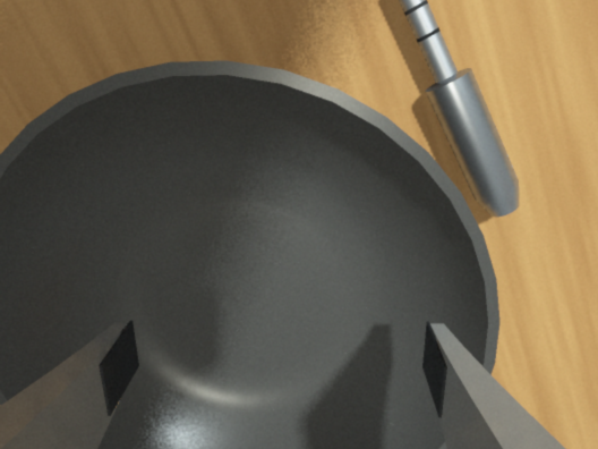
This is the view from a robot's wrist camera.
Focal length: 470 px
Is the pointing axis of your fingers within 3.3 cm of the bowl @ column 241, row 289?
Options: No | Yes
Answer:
Yes
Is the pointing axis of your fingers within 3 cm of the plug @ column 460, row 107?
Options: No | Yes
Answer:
No
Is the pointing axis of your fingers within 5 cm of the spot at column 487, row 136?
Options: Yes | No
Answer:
No
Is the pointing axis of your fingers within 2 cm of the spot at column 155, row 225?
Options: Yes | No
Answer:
No
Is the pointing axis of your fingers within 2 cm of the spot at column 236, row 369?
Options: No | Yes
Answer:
No
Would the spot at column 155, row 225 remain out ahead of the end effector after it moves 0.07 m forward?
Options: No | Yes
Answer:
No
